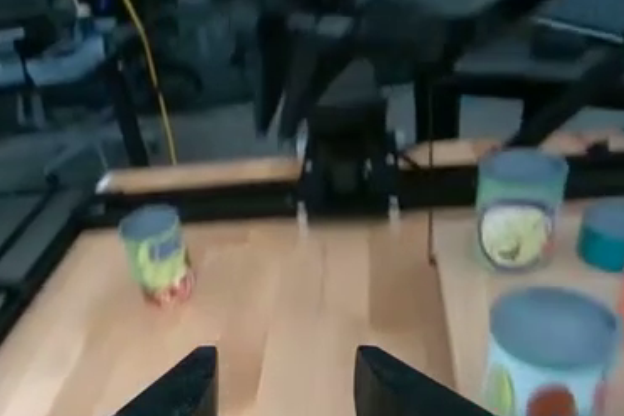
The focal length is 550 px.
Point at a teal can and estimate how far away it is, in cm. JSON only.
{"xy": [522, 172], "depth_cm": 42.5}
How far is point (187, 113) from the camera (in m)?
3.591
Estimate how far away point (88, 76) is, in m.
1.866
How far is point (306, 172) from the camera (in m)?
0.701
